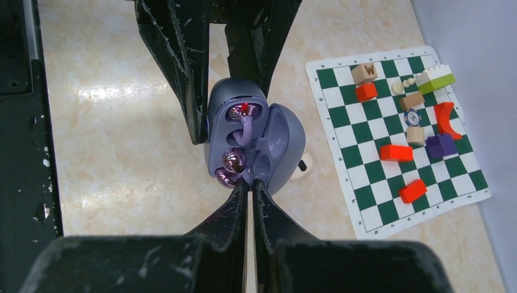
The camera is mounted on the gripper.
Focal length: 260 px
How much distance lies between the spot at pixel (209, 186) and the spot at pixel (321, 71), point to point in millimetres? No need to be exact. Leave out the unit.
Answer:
288
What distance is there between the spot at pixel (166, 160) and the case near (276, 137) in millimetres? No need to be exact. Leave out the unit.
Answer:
290
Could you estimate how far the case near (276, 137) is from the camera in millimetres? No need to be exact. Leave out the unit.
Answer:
130
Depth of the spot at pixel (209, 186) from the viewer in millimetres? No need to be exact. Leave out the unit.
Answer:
392
